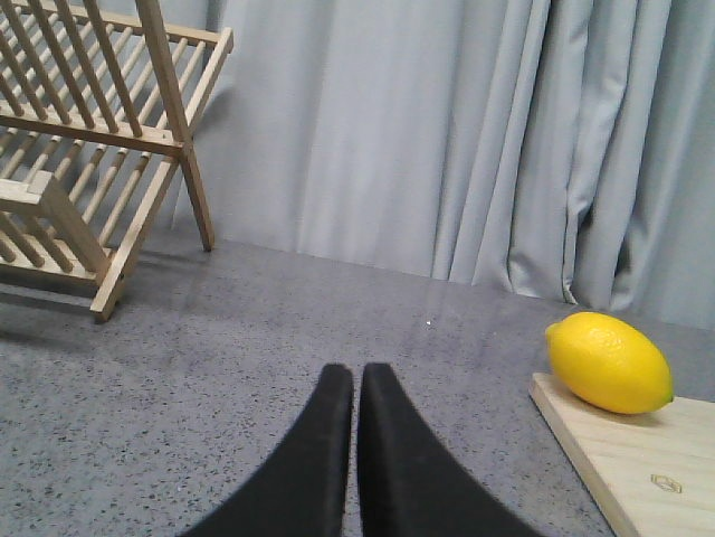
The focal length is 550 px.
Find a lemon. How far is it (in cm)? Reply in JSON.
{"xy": [607, 363], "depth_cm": 38.3}
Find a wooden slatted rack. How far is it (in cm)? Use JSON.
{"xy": [83, 137], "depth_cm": 53.0}
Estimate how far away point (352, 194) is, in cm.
78.2
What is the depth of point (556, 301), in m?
0.777
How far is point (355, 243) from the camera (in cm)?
79.0
